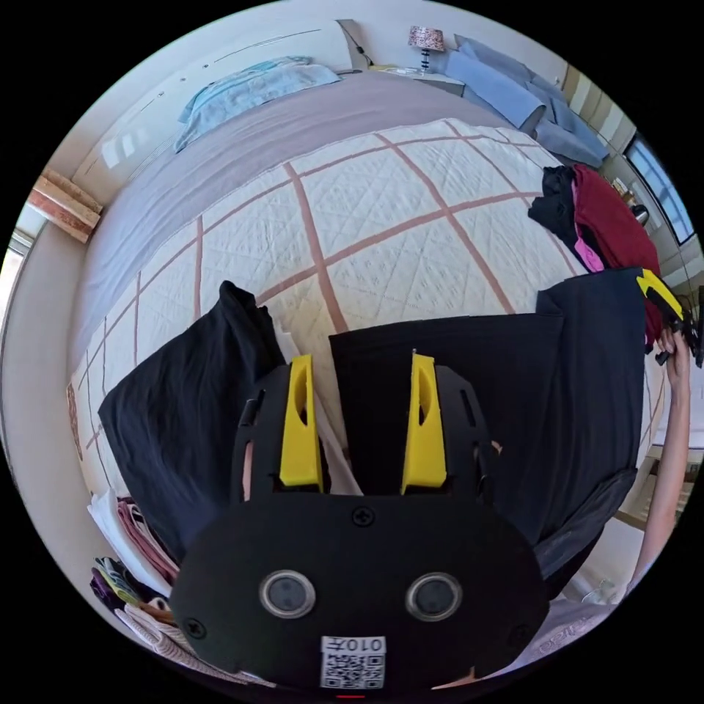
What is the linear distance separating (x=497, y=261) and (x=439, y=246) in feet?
0.274

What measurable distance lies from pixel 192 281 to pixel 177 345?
0.448ft

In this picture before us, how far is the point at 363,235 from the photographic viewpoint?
0.230 m

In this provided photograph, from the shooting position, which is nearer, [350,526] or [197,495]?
[350,526]

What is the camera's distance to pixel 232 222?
0.252m

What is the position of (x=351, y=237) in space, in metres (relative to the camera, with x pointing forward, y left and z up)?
(0.231, 0.003, 0.152)

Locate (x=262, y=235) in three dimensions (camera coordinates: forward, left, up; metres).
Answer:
(0.242, 0.129, 0.175)

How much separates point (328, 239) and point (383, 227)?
0.073m

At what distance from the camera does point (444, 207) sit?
0.228m

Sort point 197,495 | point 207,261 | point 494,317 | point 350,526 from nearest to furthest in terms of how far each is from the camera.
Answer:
point 350,526, point 197,495, point 494,317, point 207,261

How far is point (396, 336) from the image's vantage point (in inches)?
8.13

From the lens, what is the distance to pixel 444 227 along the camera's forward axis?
22.4cm

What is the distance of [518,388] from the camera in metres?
0.185

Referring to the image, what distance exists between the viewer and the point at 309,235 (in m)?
0.235

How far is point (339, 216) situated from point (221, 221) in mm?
210

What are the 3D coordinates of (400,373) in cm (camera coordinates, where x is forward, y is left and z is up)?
(20.0, -4.6, -1.3)

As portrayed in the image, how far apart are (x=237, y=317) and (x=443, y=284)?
21.8 cm

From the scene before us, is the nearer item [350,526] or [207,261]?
[350,526]

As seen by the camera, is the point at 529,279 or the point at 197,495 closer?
the point at 197,495

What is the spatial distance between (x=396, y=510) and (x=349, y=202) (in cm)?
32.5

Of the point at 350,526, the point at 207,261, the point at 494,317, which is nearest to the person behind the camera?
the point at 350,526

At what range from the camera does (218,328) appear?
17.4 centimetres

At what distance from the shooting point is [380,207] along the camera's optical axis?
9.21 inches
